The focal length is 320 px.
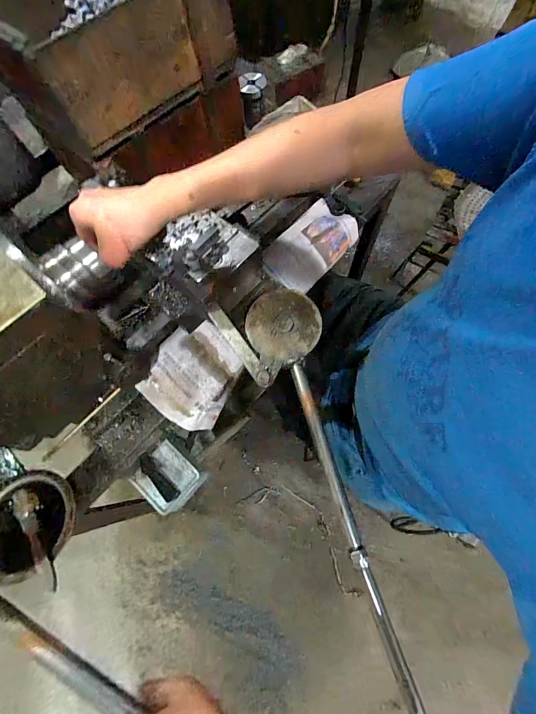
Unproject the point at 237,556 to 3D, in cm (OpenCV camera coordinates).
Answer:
(-10.3, 67.8, 116.9)

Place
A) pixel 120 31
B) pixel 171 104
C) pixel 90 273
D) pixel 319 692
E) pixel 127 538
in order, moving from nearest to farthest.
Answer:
pixel 90 273 → pixel 120 31 → pixel 171 104 → pixel 319 692 → pixel 127 538

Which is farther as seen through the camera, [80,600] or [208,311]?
[80,600]

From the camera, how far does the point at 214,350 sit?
59.1 cm

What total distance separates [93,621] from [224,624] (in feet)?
1.320

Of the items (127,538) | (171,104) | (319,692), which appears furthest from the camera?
(127,538)

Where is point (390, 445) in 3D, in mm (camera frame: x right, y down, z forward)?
(167, 117, 442)

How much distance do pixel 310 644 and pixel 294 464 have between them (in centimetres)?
51.8

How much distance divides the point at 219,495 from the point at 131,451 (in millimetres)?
799

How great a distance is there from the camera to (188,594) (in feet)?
3.722

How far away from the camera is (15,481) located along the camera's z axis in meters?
0.490

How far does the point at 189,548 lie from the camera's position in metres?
1.185

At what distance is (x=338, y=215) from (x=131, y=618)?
4.407 ft

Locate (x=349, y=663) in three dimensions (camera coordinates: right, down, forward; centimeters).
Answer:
(24.6, 91.3, 103.5)

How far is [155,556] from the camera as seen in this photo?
1.162 metres

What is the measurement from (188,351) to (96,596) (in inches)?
39.60

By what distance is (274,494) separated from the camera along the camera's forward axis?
1188 millimetres

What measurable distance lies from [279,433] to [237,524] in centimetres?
34.0

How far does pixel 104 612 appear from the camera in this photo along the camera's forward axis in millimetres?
1093

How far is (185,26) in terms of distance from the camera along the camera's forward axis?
0.493 metres

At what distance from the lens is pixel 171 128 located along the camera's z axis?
23.14 inches

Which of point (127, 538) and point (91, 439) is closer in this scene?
point (91, 439)

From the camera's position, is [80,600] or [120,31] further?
[80,600]
